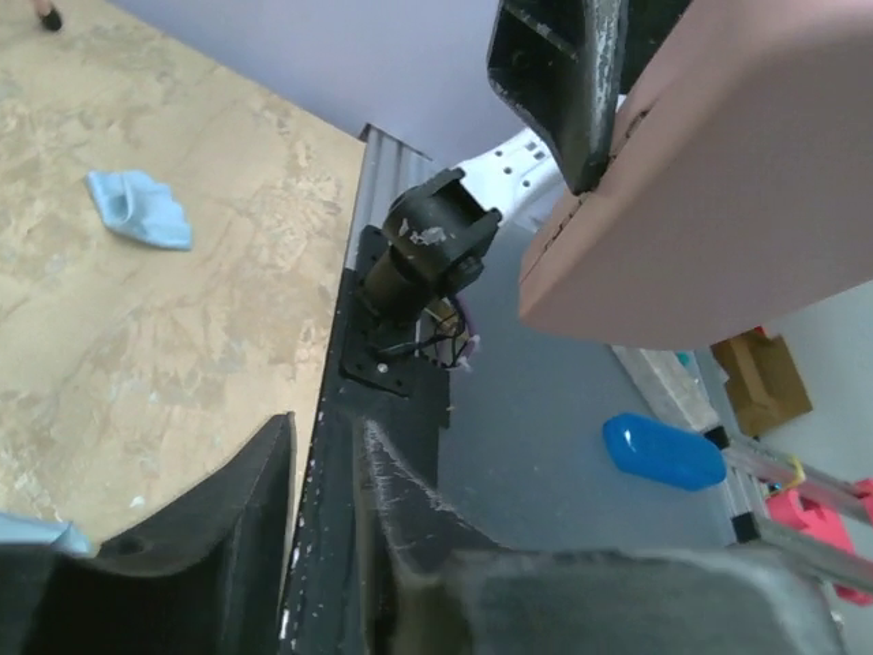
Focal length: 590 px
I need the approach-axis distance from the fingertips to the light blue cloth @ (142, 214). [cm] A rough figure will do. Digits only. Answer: 32
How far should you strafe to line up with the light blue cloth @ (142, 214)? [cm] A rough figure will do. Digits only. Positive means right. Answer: -17
